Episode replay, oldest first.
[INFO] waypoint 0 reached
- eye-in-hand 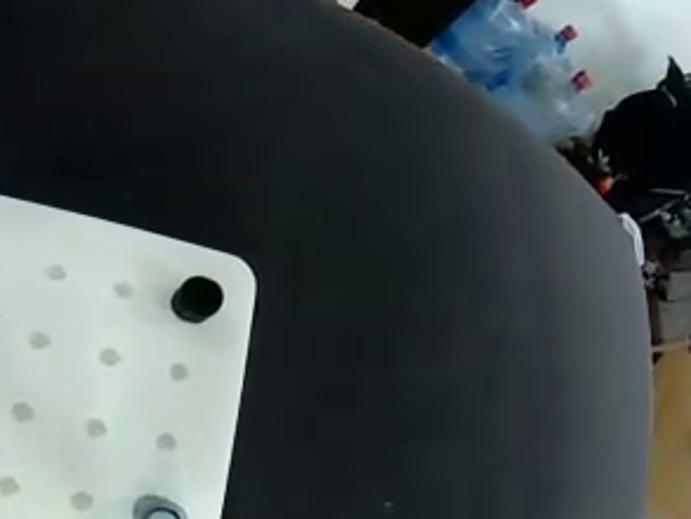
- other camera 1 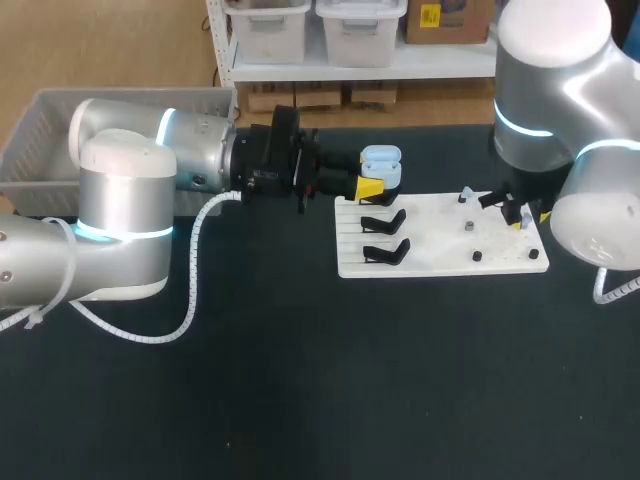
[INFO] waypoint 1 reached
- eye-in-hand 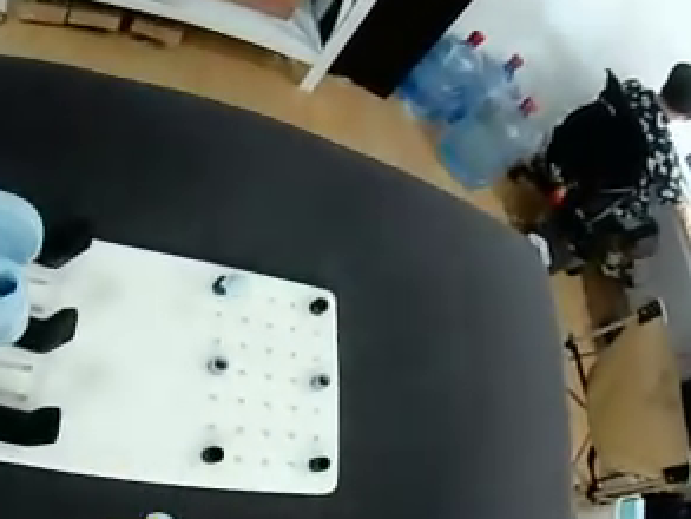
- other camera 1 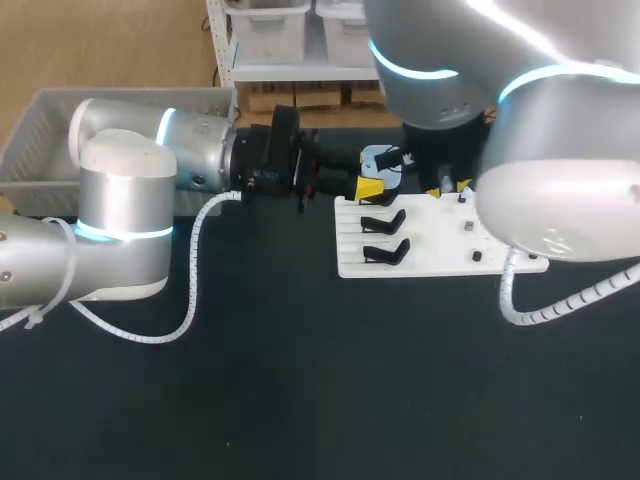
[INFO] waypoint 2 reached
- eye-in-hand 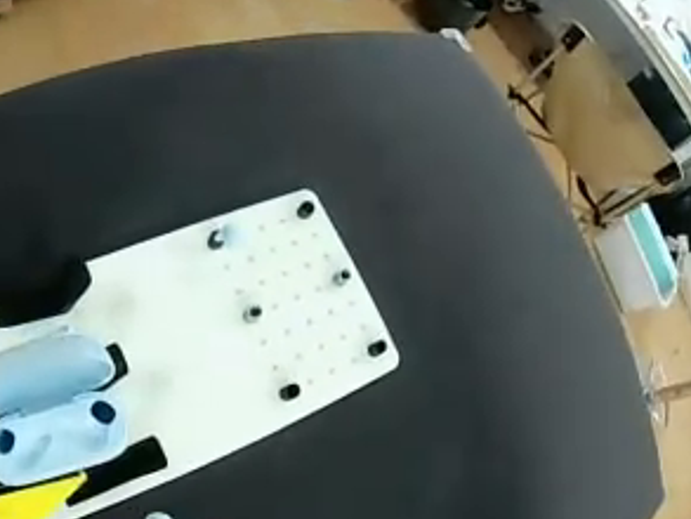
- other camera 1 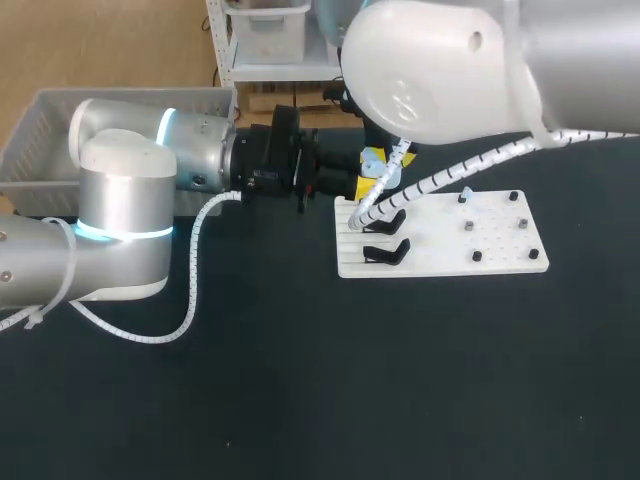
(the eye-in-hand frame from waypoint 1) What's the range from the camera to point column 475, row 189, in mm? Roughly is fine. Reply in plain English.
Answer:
The distance from the camera to point column 475, row 189 comes out to 2110 mm.
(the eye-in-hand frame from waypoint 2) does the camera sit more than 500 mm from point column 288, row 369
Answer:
no
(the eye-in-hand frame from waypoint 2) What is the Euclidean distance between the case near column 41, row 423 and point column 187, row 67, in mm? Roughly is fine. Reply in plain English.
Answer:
The case near column 41, row 423 and point column 187, row 67 sit about 383 mm from each other.
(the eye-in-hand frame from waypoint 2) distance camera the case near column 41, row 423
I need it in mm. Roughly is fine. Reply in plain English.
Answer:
The z-distance from the camera to the case near column 41, row 423 is 125 mm.
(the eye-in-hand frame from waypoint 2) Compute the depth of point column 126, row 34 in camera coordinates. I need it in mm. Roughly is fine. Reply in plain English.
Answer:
From the lens, point column 126, row 34 is about 1357 mm away.
